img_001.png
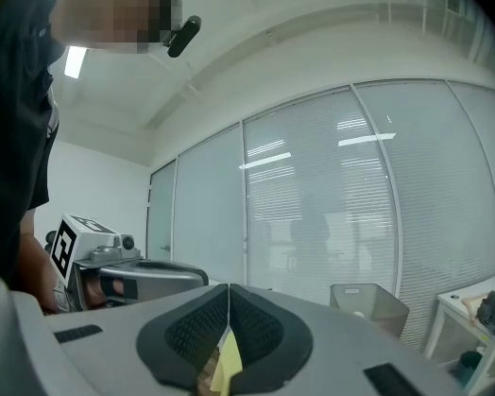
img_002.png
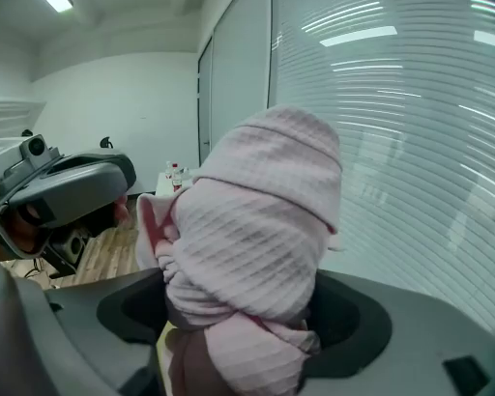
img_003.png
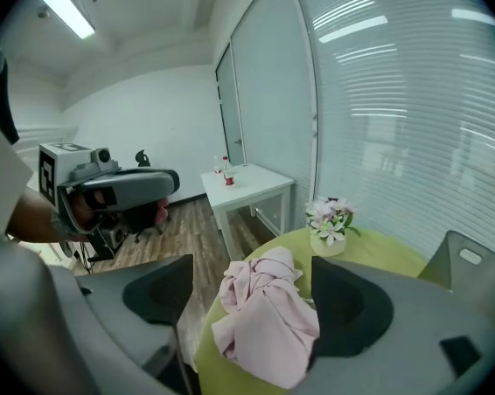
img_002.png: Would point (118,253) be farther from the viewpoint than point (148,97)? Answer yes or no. no
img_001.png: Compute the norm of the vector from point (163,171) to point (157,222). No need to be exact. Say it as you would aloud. eighty-six centimetres
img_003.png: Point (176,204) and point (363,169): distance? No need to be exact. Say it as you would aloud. two hundred eighty-nine centimetres
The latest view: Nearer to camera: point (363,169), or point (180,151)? point (363,169)
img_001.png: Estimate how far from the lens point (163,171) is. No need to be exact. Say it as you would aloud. two hundred thirteen centimetres
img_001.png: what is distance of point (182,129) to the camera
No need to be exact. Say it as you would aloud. two hundred centimetres
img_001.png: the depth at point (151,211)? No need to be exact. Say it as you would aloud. two hundred fifteen centimetres
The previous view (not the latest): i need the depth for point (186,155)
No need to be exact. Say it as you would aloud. two hundred forty-six centimetres
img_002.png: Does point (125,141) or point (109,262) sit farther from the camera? point (125,141)
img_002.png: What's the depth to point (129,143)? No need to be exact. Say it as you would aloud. one hundred ninety-three centimetres
